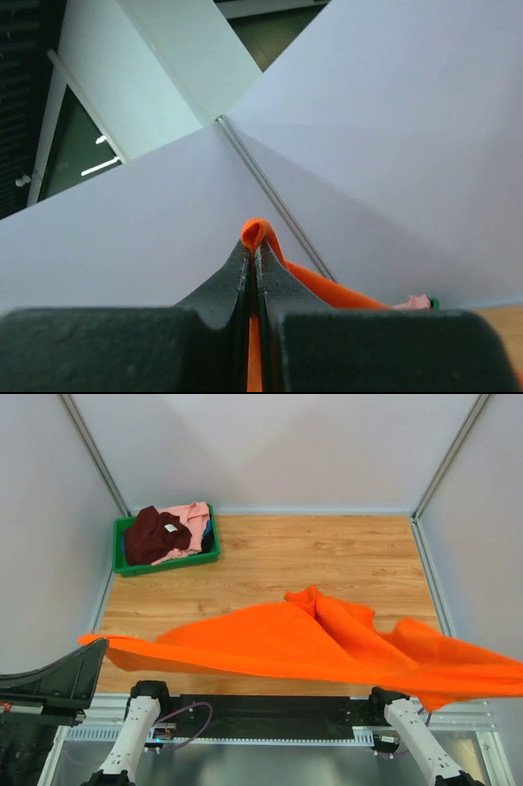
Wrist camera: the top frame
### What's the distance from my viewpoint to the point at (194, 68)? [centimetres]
169.9

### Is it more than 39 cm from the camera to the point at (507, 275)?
Yes

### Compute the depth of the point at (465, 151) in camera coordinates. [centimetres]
87.3

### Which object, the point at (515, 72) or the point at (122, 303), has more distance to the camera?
point at (122, 303)

